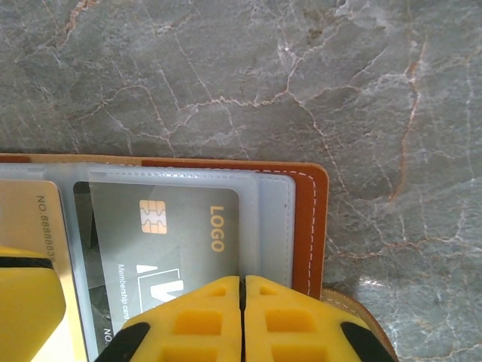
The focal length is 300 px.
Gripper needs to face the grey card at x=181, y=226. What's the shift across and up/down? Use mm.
20 mm left, then 20 mm up
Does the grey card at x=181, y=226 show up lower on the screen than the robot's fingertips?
no
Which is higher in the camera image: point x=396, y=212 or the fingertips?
point x=396, y=212
